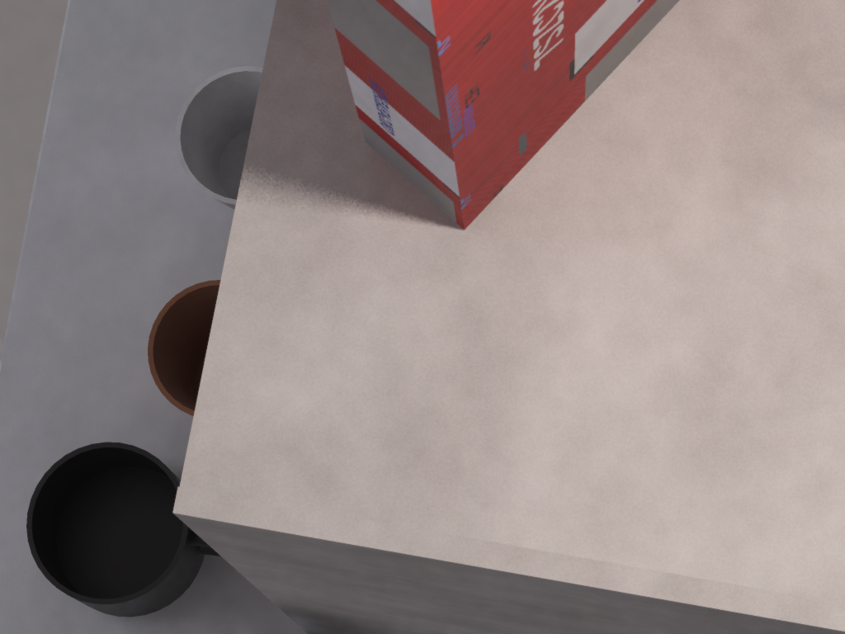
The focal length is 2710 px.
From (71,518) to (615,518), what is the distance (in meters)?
0.64

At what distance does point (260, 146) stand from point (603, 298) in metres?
0.15

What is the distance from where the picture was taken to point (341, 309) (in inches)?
40.92

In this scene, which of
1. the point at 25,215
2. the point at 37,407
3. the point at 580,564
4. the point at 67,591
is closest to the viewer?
the point at 580,564

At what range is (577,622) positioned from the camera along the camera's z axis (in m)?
1.17

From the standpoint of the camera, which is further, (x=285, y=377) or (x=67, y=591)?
(x=67, y=591)

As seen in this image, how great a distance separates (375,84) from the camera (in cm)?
93.4

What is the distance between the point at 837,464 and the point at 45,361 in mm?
713

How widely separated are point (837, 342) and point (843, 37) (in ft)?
0.40

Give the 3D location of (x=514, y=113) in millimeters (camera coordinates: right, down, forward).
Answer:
(33, -72, 962)

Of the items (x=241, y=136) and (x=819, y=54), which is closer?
(x=819, y=54)

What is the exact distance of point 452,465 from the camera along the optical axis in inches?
40.38

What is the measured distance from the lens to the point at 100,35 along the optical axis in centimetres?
165.8

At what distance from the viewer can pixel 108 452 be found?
5.070ft

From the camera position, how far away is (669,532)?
40.02 inches

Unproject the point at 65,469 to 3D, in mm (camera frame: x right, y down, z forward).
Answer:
(-203, 87, 1541)

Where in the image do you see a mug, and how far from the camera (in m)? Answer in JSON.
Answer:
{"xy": [113, 531], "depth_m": 1.594}

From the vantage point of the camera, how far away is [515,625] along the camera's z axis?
1.25 meters
